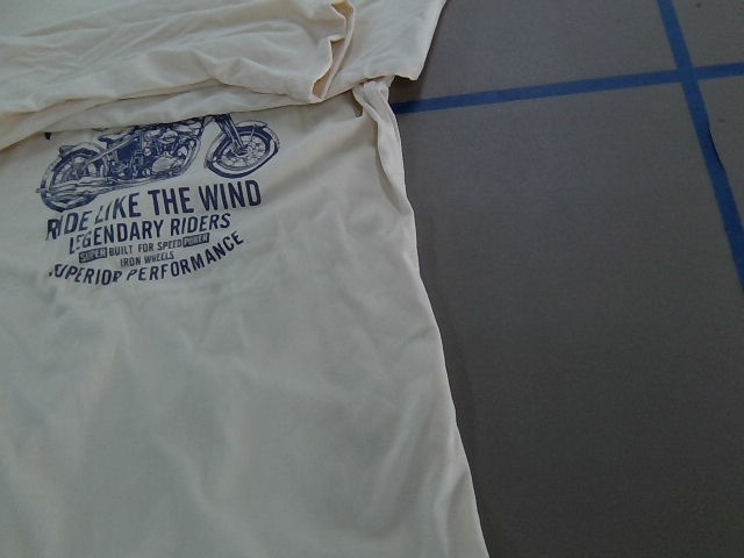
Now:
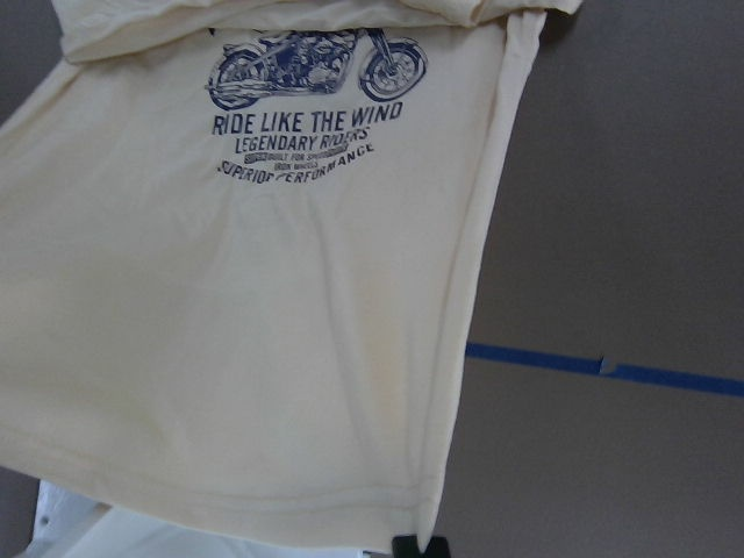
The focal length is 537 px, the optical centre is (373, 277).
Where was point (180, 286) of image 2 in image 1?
out of view
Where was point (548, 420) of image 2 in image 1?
out of view
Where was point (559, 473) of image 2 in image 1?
out of view
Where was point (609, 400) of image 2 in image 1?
out of view
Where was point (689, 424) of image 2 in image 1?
out of view
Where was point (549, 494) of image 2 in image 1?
out of view
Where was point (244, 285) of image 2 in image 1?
out of view
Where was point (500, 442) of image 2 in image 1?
out of view
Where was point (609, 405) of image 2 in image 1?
out of view
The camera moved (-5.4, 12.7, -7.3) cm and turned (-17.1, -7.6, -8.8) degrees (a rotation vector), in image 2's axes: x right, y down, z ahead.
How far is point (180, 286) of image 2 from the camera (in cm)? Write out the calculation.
In image 1: out of view, so can't triangulate
Depth by eye ≈ 38.4 cm
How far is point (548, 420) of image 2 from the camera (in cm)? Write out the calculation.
In image 1: out of view, so can't triangulate
Depth by eye ≈ 35.3 cm
